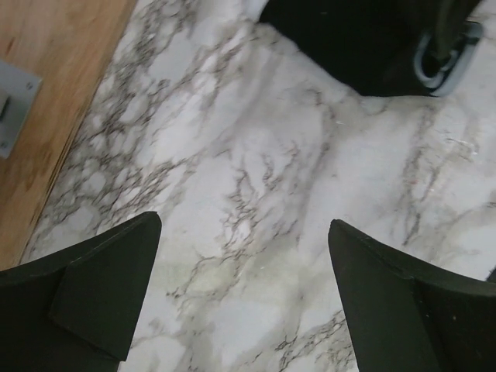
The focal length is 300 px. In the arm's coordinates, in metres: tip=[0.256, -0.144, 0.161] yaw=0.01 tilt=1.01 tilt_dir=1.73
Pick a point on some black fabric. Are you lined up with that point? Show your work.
Black fabric: pixel (366, 42)
Going straight down, the gripper lands at: (278, 227)
Offset right in the picture ≈ 0.084 m
Offset up in the picture ≈ 0.159 m
Picture right, in the arm's axes = (cos(yaw), sin(yaw)) = (cos(0.01), sin(0.01)) = (1.000, 0.010)
Picture up, in the arm's axes = (-sin(yaw), cos(yaw)) = (-0.010, 1.000)
Move = offset right · picture right + offset up · picture up = 0.084 · (1.000, 0.010) + 0.159 · (-0.010, 1.000) = (0.082, 0.160) m
New position = tip + move = (0.256, -0.144) + (0.082, 0.160) = (0.338, 0.016) m
Distance to move = √(0.082² + 0.160²) = 0.180 m
Lined up (within 0.02 m)? 0.180 ≥ 0.02, so no
